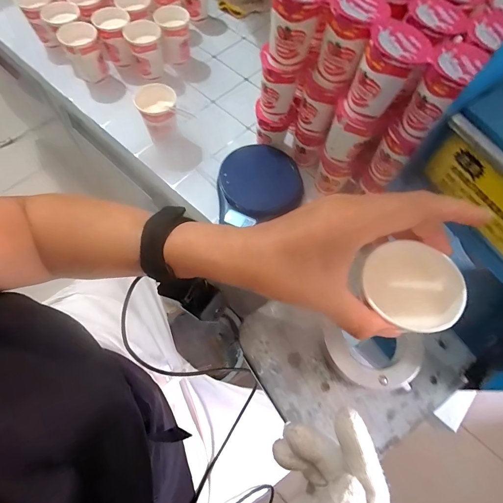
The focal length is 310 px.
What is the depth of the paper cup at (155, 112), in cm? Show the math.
Edge pixels: (155, 82), (156, 141)
Physical size ≈ 10.2 cm
Size in the image = √((156 - 155)² + (141 - 82)²) = 59 px
Distance from the camera = focal length · physical size / size in the image = 310 · 10.2 / 59 = 53.6 cm
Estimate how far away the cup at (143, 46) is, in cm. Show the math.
Edge pixels: (136, 20), (160, 77)
Physical size ≈ 12.1 cm
Size in the image = √((160 - 136)² + (77 - 20)²) = 62 px
Distance from the camera = focal length · physical size / size in the image = 310 · 12.1 / 62 = 60.5 cm
